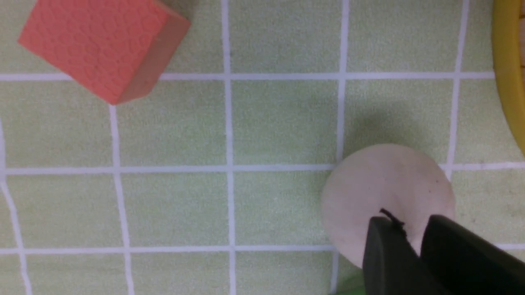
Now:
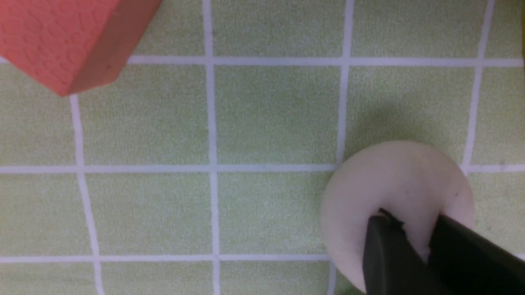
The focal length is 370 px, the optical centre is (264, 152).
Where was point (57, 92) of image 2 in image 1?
[109, 102]
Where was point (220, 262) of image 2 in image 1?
[236, 252]
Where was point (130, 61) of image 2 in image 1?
[161, 78]
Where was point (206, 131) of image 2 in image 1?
[224, 136]
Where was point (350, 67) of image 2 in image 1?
[346, 80]
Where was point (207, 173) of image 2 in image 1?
[225, 172]
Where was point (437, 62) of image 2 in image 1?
[420, 76]
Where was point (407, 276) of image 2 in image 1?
on the gripper
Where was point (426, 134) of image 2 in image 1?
[413, 137]
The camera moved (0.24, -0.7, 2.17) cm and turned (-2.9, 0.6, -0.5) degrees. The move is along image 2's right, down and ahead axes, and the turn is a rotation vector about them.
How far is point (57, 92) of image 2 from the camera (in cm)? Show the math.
Same point in image 1: (109, 102)
Lens distortion: small
Without the rotation = (109, 102) rotated by (2.9, -0.6, 0.5) degrees = (104, 81)
Disparity in x = 104 - 57 = 47 px
Pixels from centre = 104 - 264 = -160 px
Depth = (focal length × move right - pixels from centre × move ahead) / disparity = (370 × 0.24 - (-160) × 2.17) / 47 = (88.8 - (-347.2)) / 47 = 436 / 47 = 9.3 cm
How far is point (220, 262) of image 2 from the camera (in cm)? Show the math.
Same point in image 1: (236, 252)
Lens distortion: small
Without the rotation = (236, 252) rotated by (2.9, -0.6, 0.5) degrees = (232, 232)
Disparity in y = 232 - 262 = -30 px
Pixels from centre = 232 - 152 = 80 px
Depth = (focal length × move down - pixels from centre × move ahead) / disparity = (370 × (-0.7) - 80 × 2.17) / (-30) = (-259 - 173.6) / (-30) = -432.6 / (-30) = 14.4 cm
